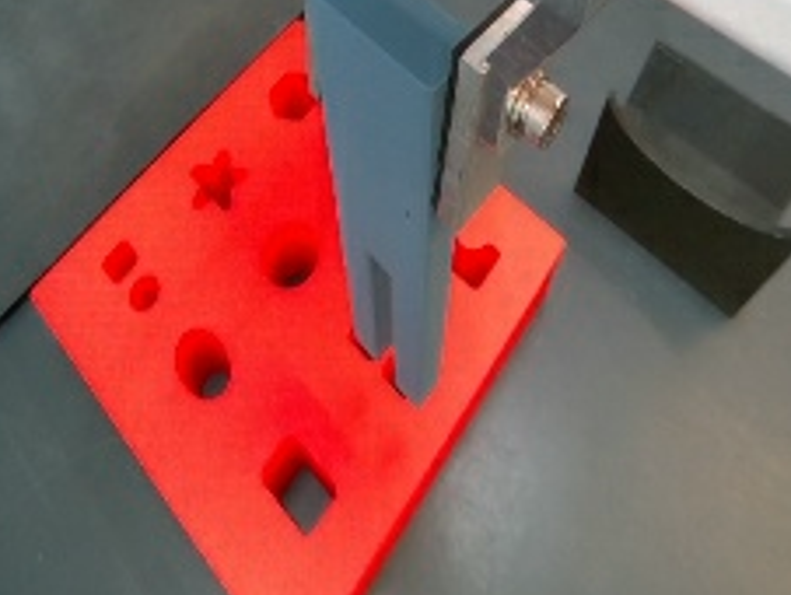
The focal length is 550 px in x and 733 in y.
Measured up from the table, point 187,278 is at 2 inches.
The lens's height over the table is 13 inches.
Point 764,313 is 0 inches above the table.
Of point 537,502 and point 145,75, point 537,502 is lower.
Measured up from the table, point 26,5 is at 4 inches.
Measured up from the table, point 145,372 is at 2 inches.
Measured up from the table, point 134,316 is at 2 inches.
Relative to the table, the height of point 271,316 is 2 inches.
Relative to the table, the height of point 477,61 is 10 inches.
